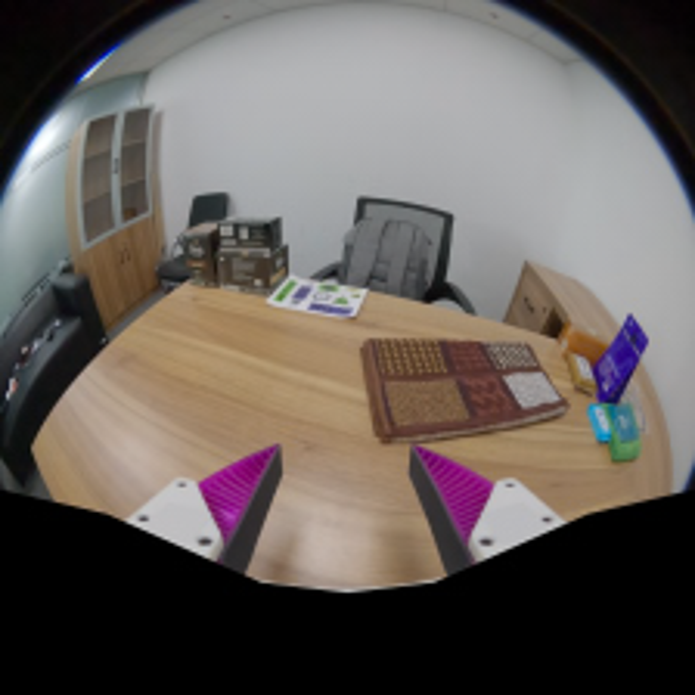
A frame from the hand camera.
| point (x=463, y=404) or point (x=463, y=355) farther away | point (x=463, y=355) |
| more remote of point (x=404, y=212) and point (x=159, y=255) | point (x=159, y=255) |
| depth of point (x=122, y=404) | 30.5 centimetres |
| depth reading for point (x=414, y=333) | 50.7 centimetres |
| point (x=181, y=398) depth from viewpoint | 33.7 centimetres |
